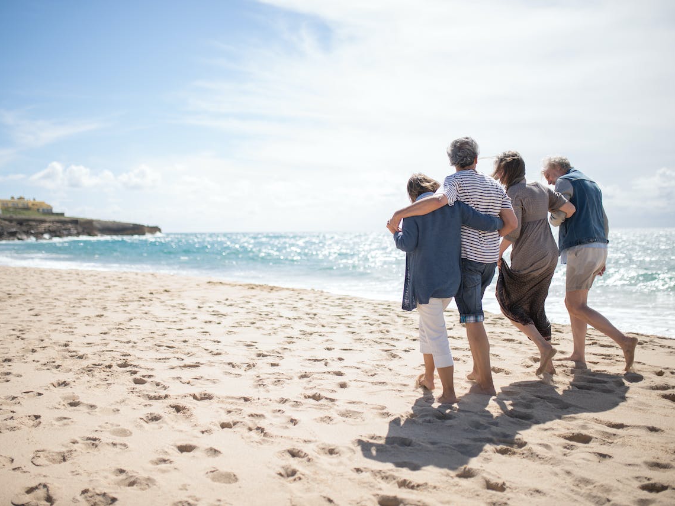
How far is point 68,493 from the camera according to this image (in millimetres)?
2101

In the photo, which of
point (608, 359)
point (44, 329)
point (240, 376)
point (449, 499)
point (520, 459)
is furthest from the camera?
point (44, 329)

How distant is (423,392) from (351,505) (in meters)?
1.64

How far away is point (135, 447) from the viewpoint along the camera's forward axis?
8.44 ft

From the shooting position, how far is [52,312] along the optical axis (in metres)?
6.45

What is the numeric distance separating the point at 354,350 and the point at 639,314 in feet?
21.2

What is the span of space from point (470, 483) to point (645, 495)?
0.84 m

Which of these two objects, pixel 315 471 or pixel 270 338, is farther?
pixel 270 338

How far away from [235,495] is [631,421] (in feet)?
8.79

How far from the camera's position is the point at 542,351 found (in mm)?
3837

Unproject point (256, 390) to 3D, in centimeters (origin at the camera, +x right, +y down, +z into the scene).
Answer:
(-66, 113, 352)

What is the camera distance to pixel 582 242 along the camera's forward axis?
4007 millimetres

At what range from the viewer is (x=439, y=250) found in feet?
10.4

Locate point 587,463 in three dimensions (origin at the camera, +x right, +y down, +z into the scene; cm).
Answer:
(140, 119, 246)

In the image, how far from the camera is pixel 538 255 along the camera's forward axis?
148 inches

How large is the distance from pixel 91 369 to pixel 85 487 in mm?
2049

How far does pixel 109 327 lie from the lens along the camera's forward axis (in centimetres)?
564

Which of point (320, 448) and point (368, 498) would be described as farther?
point (320, 448)

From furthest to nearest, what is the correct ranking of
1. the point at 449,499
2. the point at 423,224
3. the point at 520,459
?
the point at 423,224 > the point at 520,459 > the point at 449,499

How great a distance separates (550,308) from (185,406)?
25.4 ft

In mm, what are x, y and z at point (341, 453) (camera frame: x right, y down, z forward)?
(22, 1182, 2551)

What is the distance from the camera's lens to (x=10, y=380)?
11.8ft
